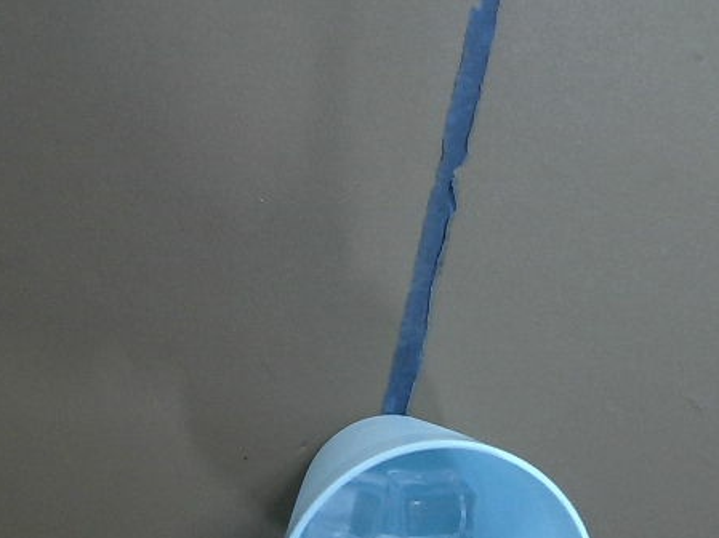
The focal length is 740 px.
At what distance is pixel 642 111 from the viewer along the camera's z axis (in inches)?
10.17

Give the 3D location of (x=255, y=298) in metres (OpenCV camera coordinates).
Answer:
(-0.034, 0.010, 0.245)

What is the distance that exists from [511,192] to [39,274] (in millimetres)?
155

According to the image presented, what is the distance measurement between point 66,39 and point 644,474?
24.2 centimetres

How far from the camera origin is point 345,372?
0.814ft

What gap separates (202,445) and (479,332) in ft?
0.32

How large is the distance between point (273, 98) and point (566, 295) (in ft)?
0.39

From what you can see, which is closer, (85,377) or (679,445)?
(85,377)

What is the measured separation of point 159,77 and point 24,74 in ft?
0.13

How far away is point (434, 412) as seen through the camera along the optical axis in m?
0.25

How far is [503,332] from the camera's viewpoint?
0.832 feet

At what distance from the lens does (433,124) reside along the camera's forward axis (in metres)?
0.25

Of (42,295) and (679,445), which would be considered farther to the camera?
(679,445)

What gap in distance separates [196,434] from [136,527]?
0.04 m

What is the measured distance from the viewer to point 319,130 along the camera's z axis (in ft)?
0.81

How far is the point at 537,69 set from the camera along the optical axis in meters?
0.25

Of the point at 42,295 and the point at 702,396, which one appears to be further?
the point at 702,396

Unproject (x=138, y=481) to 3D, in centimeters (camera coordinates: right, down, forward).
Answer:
(-7.0, 6.8, 24.1)

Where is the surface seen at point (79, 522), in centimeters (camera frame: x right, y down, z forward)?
(-8.9, 8.0, 23.9)

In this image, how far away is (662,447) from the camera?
0.26 metres

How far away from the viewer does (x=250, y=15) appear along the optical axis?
245 millimetres
